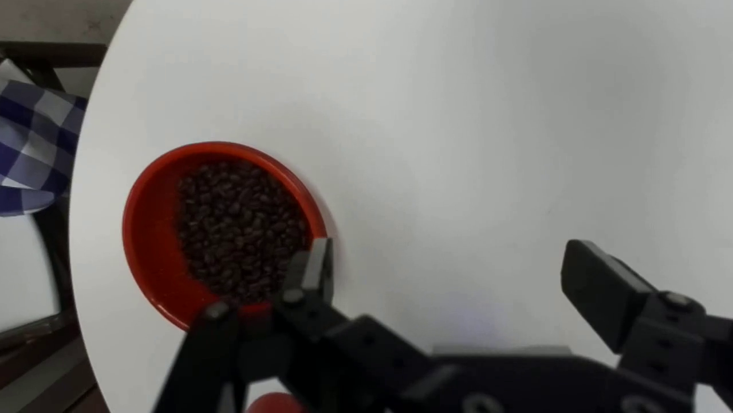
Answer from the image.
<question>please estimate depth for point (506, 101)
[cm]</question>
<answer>Point (506, 101) sits about 31.4 centimeters away.</answer>
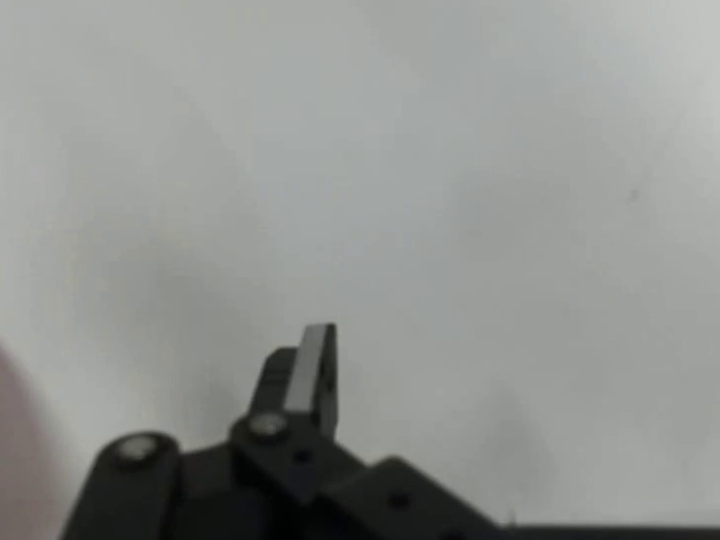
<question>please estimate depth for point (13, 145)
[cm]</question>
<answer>Point (13, 145) sits about 18.0 centimeters away.</answer>
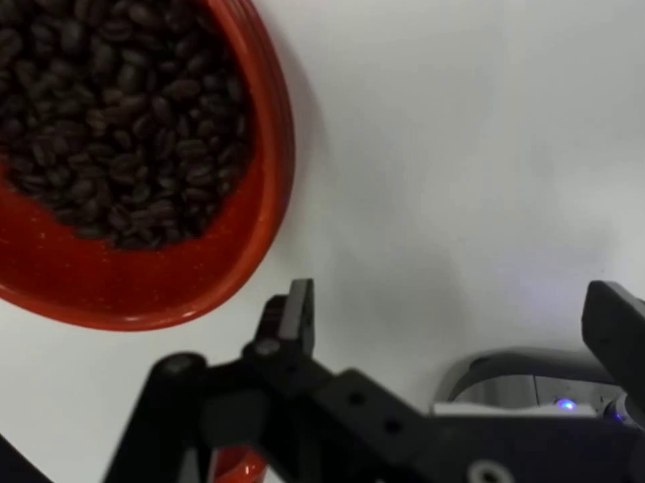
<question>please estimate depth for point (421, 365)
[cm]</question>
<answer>Point (421, 365) sits about 26.3 centimeters away.</answer>
